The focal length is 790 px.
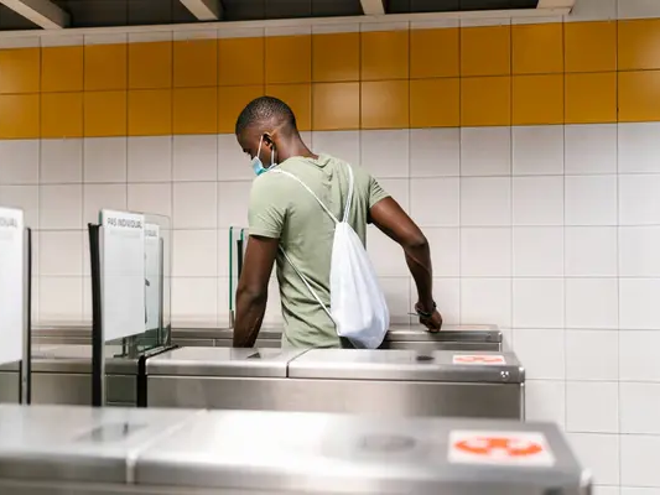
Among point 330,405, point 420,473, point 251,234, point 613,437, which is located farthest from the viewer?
point 613,437

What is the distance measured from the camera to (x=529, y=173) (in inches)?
153

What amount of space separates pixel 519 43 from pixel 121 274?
266 centimetres

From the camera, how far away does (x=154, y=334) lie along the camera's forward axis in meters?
2.18

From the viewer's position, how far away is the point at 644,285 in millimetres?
3816

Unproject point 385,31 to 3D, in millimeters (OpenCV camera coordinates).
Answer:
(281, -1091, 3979)

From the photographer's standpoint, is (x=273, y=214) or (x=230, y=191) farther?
(x=230, y=191)

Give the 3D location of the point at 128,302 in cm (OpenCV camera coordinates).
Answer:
(-51, 14, 199)

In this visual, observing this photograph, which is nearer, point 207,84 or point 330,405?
point 330,405

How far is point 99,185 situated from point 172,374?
246cm

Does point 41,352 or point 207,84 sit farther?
point 207,84

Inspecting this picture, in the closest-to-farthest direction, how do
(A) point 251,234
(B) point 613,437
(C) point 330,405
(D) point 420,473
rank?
(D) point 420,473
(C) point 330,405
(A) point 251,234
(B) point 613,437

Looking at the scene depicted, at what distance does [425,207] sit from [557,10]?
1147 millimetres

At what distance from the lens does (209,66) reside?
412cm

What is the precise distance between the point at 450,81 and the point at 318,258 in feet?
6.00

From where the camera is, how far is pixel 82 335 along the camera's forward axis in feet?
10.6

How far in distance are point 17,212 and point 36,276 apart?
296cm

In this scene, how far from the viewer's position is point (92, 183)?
13.8 feet

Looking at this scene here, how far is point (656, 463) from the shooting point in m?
3.78

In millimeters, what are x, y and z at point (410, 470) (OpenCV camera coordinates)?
(103, 286, 1008)

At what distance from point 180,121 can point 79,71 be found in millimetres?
633

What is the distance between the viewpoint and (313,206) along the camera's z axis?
2.44m

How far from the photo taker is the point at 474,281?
391cm
